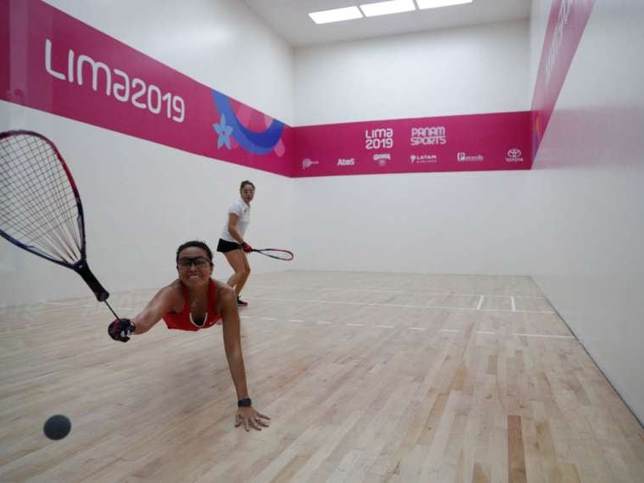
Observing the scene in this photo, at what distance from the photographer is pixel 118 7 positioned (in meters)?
4.27

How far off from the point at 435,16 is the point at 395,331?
5.46m

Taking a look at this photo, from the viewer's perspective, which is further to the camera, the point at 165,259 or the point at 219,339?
the point at 165,259

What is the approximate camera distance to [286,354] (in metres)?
2.15

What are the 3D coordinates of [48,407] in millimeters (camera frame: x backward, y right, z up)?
(-1482, -825, -500)

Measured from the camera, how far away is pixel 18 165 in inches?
88.6

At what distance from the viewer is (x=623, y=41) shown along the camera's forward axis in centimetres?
147

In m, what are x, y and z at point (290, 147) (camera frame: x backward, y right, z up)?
(-7.66, -0.50, 1.49)

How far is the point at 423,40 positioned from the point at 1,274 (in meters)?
6.16

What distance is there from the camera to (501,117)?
264 inches

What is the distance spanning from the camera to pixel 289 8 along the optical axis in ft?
21.2

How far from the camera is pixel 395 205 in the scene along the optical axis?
7.14 meters

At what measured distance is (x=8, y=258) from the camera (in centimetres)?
324

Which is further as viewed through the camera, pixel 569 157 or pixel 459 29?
pixel 459 29

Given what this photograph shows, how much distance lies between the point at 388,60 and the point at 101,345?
20.4 feet

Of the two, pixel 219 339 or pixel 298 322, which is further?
pixel 298 322

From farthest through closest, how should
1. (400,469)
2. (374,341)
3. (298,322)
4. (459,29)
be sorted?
(459,29) > (298,322) > (374,341) > (400,469)

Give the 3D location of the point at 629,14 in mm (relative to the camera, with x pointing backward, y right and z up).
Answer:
(-1397, 898, 662)

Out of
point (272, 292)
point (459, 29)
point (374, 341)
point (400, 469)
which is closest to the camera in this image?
point (400, 469)

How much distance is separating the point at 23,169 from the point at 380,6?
17.9 ft

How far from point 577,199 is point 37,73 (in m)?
3.64

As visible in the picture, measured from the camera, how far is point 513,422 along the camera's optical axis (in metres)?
1.34

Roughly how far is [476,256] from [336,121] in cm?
293
